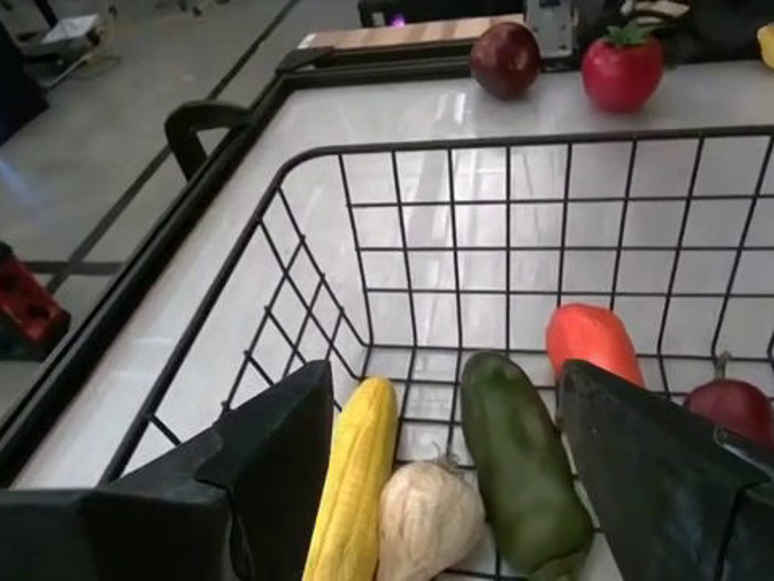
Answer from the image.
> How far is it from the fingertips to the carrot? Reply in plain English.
approx 0.178 m
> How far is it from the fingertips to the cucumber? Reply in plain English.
approx 0.134 m
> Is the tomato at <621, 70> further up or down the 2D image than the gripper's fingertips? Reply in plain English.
The tomato at <621, 70> is further up in the 2D image.
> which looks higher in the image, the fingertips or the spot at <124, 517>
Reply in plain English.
The fingertips are higher in the image.
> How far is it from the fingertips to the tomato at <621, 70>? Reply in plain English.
approx 0.437 m
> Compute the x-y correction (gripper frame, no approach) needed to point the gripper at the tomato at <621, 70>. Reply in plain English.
The gripper should go 0.180 m right and 0.085 m up.
